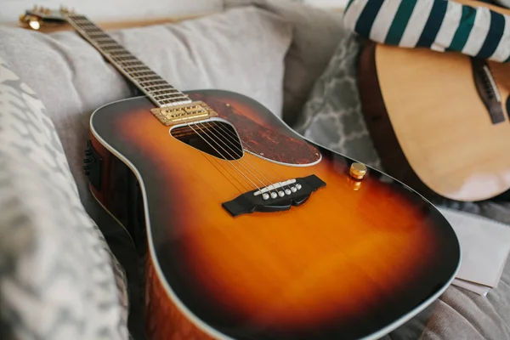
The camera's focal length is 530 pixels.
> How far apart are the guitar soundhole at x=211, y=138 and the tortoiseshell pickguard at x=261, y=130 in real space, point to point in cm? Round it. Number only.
8
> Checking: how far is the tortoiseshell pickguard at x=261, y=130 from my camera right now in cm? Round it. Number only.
76
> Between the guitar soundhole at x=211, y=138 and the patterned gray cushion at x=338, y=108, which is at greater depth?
patterned gray cushion
